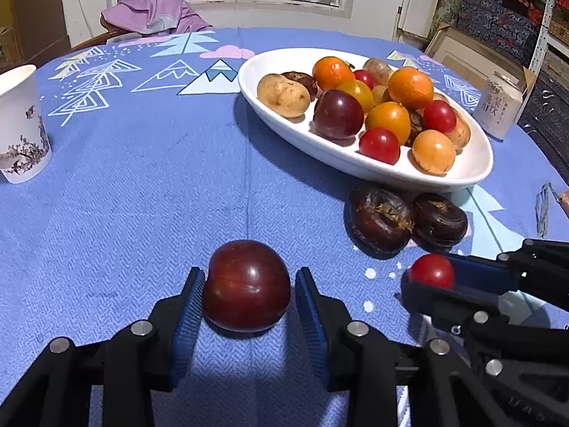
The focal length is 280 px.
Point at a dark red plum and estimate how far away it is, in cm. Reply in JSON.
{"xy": [246, 285], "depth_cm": 10.6}
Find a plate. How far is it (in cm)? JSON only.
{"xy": [346, 167], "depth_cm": 16.4}
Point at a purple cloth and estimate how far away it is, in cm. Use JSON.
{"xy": [154, 14], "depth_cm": 79.1}
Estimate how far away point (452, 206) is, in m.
0.152
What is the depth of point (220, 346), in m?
0.115
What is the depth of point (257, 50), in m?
0.375
